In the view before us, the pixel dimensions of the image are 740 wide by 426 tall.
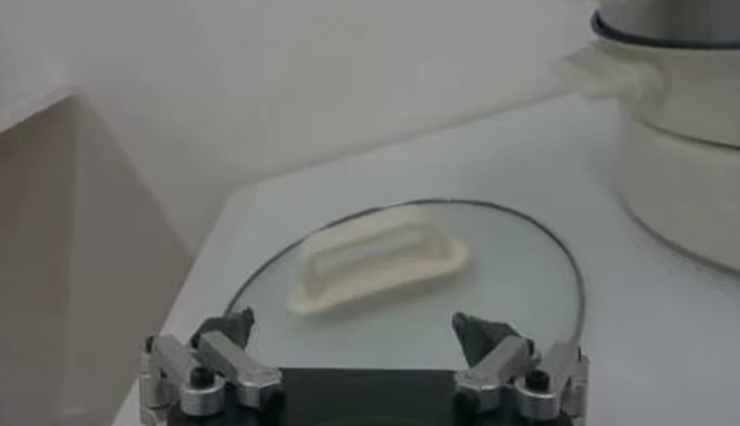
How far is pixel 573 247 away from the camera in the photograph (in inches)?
15.48

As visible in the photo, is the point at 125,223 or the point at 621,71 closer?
the point at 621,71

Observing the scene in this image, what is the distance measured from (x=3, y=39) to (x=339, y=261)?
573mm

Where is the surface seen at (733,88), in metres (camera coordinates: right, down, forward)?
(0.181, -0.062, 0.263)

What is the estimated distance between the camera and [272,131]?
2.215 feet

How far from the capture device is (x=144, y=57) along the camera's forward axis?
628mm

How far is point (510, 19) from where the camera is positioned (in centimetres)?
61.2

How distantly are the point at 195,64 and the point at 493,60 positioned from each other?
0.38m

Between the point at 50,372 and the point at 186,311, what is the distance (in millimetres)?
597

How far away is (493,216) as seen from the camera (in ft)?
1.51

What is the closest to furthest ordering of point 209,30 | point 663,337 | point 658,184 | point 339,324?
1. point 663,337
2. point 658,184
3. point 339,324
4. point 209,30

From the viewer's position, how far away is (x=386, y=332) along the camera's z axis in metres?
0.37

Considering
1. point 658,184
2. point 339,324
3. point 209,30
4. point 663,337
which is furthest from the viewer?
point 209,30

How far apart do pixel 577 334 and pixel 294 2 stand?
1.583ft

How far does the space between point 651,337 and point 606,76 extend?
6.14 inches

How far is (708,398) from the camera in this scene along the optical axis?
266mm

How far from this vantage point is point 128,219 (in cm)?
73.5

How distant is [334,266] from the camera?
0.38m

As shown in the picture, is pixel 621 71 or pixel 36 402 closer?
pixel 621 71

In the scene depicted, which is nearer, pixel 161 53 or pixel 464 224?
pixel 464 224

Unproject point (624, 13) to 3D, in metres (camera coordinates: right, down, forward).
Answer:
(0.150, -0.119, 0.306)

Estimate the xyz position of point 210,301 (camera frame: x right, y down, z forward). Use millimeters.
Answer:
(-150, 83, 471)

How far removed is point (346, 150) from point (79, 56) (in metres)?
0.37
